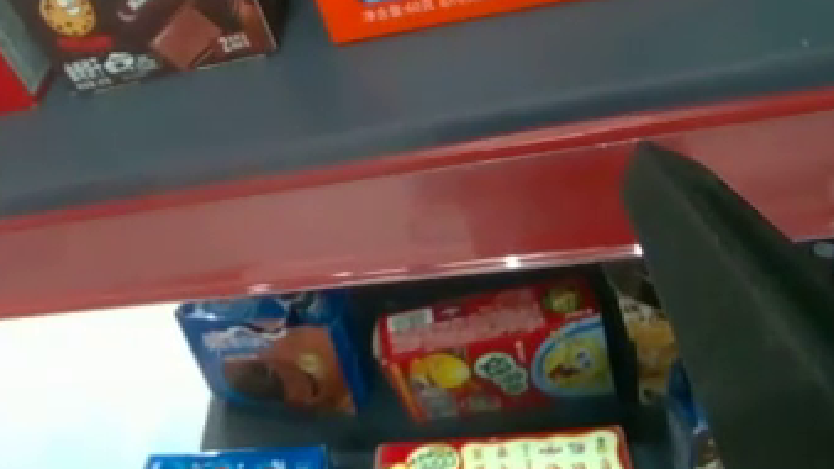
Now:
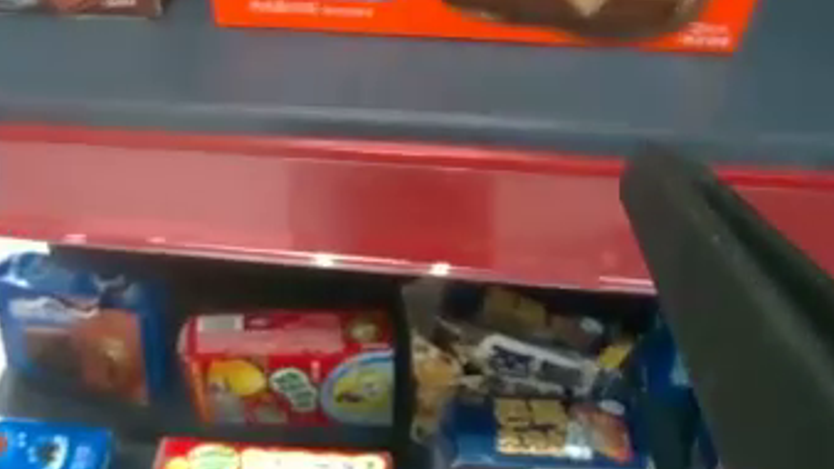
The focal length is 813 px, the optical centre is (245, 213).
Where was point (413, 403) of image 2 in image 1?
[635, 366]
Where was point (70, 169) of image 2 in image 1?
[221, 224]
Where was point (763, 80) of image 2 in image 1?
out of view
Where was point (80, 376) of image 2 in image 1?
[283, 397]
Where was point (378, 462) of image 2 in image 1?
[609, 438]
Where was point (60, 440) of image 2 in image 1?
[277, 465]
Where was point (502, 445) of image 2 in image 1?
hidden
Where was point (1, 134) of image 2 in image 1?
[150, 205]
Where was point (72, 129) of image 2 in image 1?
[215, 186]
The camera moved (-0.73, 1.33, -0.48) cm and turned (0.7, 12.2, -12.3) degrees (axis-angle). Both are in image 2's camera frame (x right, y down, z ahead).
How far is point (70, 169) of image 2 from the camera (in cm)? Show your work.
Same point in image 1: (221, 224)
Lens distortion: small
Without the rotation = (221, 224) rotated by (-0.7, -12.2, 12.3) degrees = (42, 210)
Parallax in y = 210 - 169 = 41 px
Pixels from centre = 210 - 213 = -3 px
Depth = (focal length · move down - pixels from centre · move ahead) / parallax = (813 · 1.33 - (-3) · (-0.48)) / 41 = (1081.29 - 1.44) / 41 = 1079.85 / 41 = 26.3 cm
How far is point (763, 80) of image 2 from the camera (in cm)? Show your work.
Same point in image 1: out of view, so can't triangulate
Estimated depth ≈ 24.3 cm
